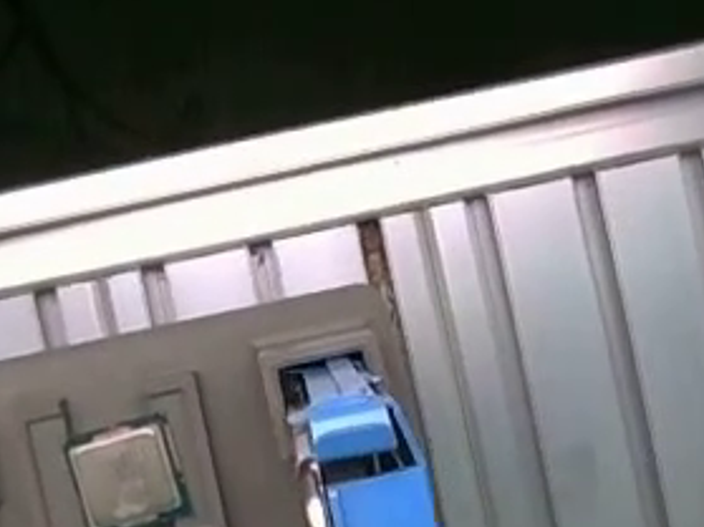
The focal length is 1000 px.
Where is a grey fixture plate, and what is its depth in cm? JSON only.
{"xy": [225, 341], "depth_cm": 35.3}
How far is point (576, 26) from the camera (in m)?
1.192
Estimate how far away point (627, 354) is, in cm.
36.0
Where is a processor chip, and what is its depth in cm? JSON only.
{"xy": [119, 472], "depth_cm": 34.0}
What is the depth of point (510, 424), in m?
0.359
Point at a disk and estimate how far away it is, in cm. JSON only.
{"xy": [367, 505], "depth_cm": 20.1}
